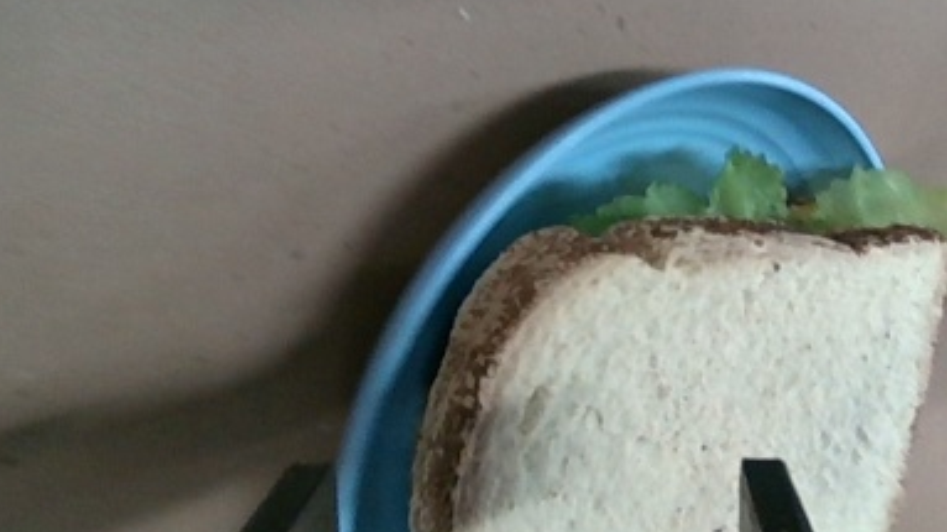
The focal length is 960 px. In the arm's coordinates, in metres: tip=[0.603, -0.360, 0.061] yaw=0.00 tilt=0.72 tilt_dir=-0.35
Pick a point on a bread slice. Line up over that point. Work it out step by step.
Bread slice: pixel (646, 355)
Going straight down, the gripper lands at: (448, 426)
Error right in the image ≈ 0.041 m
Error up in the image ≈ 0.004 m
Image right, in the arm's axes = (cos(yaw), sin(yaw)) = (cos(0.00), sin(0.00)) = (1.000, 0.000)
Image up, in the arm's axes = (-sin(yaw), cos(yaw)) = (0.000, 1.000)
Move = error right × image right + error up × image up = 0.041 × (1.000, 0.000) + 0.004 × (0.000, 1.000) = (0.041, 0.004) m
Goal = tip + move = (0.603, -0.360) + (0.041, 0.004) = (0.644, -0.356) m
Length of the move = √(0.041² + 0.004²) = 0.041 m
Lined up already (within 0.02 m)? 0.041 ≥ 0.02, so no
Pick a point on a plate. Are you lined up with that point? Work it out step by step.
Plate: pixel (673, 129)
Going straight down, the gripper lands at: (448, 426)
Error right in the image ≈ 0.086 m
Error up in the image ≈ 0.035 m
Image right, in the arm's axes = (cos(yaw), sin(yaw)) = (cos(0.00), sin(0.00)) = (1.000, 0.000)
Image up, in the arm's axes = (-sin(yaw), cos(yaw)) = (0.000, 1.000)
Move = error right × image right + error up × image up = 0.086 × (1.000, 0.000) + 0.035 × (0.000, 1.000) = (0.086, 0.035) m
Goal = tip + move = (0.603, -0.360) + (0.086, 0.035) = (0.689, -0.325) m
Length of the move = √(0.086² + 0.035²) = 0.093 m
Lined up (within 0.02 m)? 0.093 ≥ 0.02, so no
